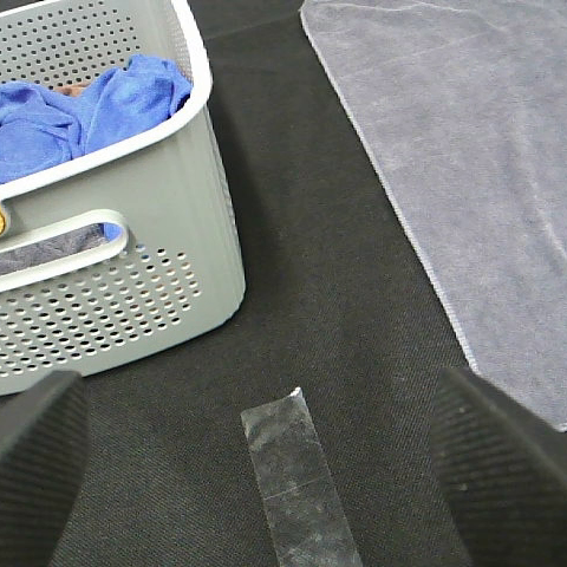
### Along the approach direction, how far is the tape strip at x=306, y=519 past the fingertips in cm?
The approach depth from the fingertips to the tape strip at x=306, y=519 is about 16.7cm.

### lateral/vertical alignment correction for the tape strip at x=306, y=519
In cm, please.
Getting the TCP in line with the tape strip at x=306, y=519 takes 3.1cm right and 19.5cm down.

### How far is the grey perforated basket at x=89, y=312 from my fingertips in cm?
The gap between the jaw tips and the grey perforated basket is about 27.2cm.

